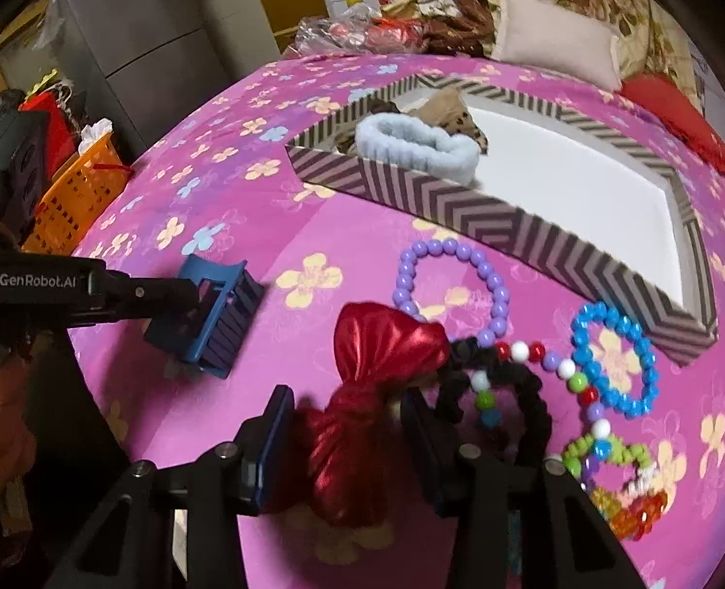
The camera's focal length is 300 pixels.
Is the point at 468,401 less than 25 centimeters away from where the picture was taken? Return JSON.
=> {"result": true}
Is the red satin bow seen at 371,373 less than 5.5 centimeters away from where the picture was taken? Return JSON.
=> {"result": false}
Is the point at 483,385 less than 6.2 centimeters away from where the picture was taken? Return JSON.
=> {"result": false}
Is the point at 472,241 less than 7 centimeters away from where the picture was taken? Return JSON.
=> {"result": false}
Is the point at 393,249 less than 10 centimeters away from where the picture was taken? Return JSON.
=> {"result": false}
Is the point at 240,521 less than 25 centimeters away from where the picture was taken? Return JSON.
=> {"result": true}
